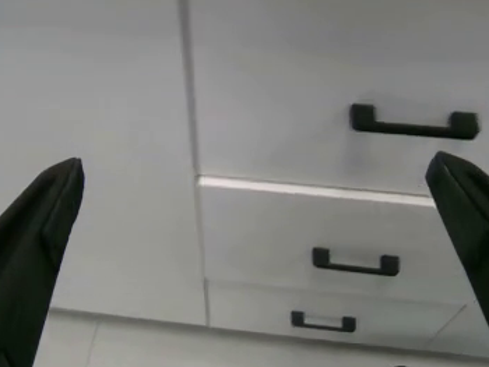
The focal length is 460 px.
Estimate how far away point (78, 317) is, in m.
0.89
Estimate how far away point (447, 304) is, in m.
0.62
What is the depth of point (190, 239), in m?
0.55
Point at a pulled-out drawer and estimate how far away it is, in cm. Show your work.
Location: (334, 317)
Opposite edges: (210, 304), (440, 327)
Size in pixels = sqrt((440 - 210)^2 + (327 - 304)^2) = 231 px
Real size ≈ 35.5 cm
Distance = focal length * real size / size in pixels = 460 * 35.5 / 231 = 70.7 cm
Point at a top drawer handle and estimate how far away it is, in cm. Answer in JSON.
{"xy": [461, 130], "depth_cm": 35.5}
